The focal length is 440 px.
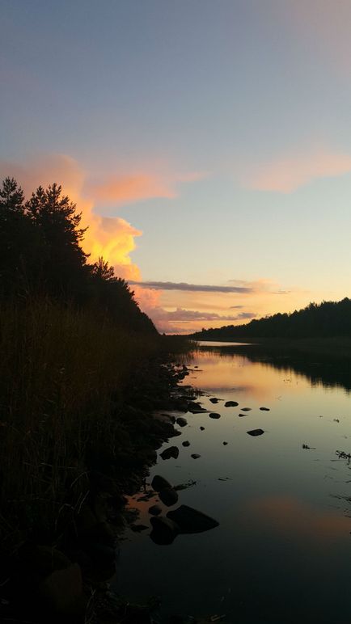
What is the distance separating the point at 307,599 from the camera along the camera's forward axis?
16.1ft

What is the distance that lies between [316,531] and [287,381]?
22052mm

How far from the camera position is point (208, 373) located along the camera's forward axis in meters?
33.1

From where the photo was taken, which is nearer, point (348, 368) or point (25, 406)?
point (25, 406)

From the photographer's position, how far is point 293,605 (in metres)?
4.79

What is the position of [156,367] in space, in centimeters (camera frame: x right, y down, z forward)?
(-124, 360, 2859)

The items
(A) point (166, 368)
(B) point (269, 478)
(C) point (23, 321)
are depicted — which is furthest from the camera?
(A) point (166, 368)

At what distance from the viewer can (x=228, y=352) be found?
7194 centimetres

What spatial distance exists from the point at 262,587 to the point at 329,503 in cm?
295

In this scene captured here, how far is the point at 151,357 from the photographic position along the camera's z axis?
37062 millimetres

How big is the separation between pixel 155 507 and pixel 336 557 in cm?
276

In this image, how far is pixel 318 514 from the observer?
711 cm

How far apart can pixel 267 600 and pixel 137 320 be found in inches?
2672

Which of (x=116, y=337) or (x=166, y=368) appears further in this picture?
(x=166, y=368)

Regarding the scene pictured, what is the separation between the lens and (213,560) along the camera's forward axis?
18.6 feet

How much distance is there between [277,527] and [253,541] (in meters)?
0.65

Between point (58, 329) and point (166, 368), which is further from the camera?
point (166, 368)

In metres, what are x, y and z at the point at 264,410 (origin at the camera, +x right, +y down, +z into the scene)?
(3.51, 3.86, 17.27)

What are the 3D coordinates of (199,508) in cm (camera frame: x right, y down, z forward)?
(39, 325, 727)

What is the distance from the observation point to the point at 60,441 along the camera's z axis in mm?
5656

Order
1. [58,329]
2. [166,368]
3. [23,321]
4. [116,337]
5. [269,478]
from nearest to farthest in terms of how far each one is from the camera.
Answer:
[23,321], [58,329], [269,478], [116,337], [166,368]

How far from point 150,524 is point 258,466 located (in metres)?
3.83

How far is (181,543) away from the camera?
20.1ft
